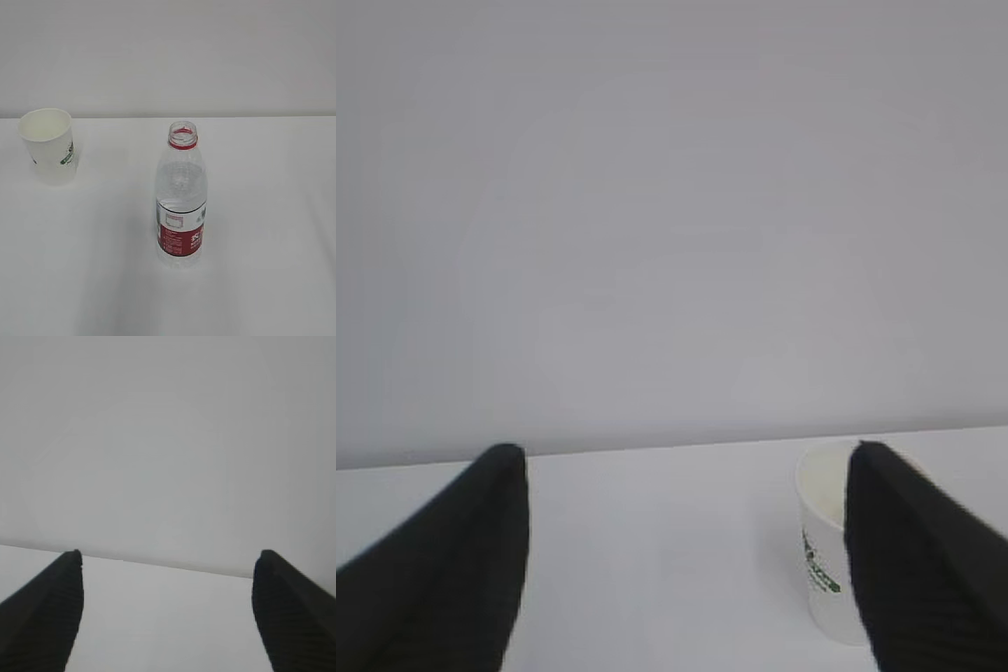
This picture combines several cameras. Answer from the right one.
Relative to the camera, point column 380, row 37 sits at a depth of 45.8 cm.
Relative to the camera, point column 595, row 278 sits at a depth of 56.5 cm.
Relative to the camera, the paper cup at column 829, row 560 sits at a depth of 42.3 cm.
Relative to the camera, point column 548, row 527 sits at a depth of 56.4 cm.
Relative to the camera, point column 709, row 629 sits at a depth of 47.9 cm.
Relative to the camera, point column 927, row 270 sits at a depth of 57.1 cm.
